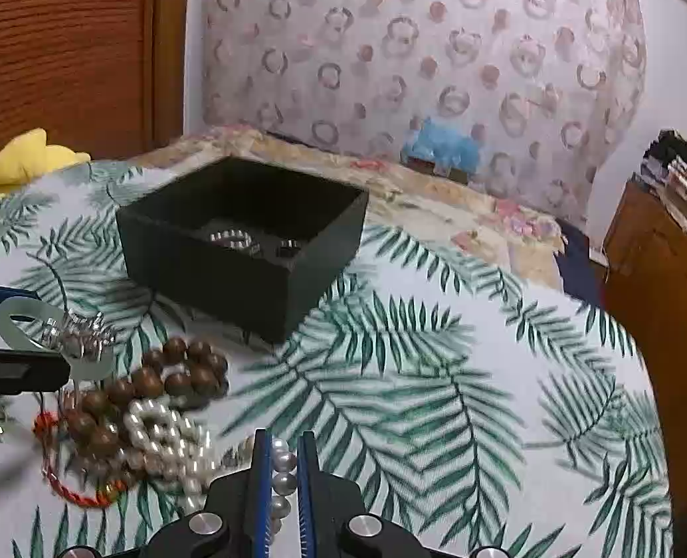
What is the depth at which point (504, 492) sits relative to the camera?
0.572 ft

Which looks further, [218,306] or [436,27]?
[436,27]

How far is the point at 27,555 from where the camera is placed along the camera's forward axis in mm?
102

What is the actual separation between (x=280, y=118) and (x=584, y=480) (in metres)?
2.263

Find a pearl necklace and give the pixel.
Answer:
(167,434)

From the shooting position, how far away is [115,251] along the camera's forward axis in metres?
0.291

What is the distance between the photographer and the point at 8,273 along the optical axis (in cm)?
25.0

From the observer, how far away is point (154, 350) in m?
0.201

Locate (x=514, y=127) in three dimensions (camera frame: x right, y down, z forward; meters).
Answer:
(0.869, -0.780, 1.838)

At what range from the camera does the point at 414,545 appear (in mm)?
66

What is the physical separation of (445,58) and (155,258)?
2.009 m

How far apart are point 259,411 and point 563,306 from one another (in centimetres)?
27.7

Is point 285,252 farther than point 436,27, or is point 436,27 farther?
point 436,27

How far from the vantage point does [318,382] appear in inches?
8.52

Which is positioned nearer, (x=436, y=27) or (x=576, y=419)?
(x=576, y=419)

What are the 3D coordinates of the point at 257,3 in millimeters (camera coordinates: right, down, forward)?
(-389, -1518, 1823)

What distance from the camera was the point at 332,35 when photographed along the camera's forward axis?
185.1cm

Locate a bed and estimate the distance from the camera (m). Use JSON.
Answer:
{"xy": [419, 194], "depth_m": 1.301}

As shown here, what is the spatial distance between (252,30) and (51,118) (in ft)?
4.654
